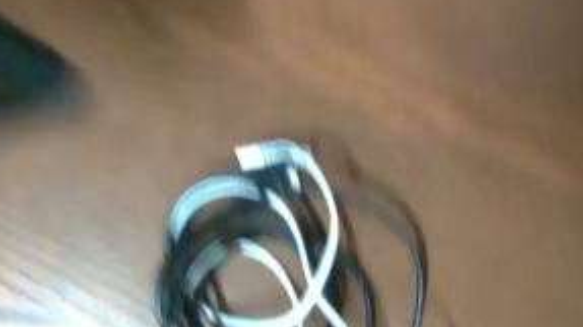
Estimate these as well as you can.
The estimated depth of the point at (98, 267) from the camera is 0.386 metres.
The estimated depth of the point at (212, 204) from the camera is 0.393 metres.
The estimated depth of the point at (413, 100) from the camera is 0.406 metres.
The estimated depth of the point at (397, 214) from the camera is 0.397 metres.
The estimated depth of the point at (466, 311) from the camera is 0.392 metres.
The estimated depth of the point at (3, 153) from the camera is 0.392 metres.
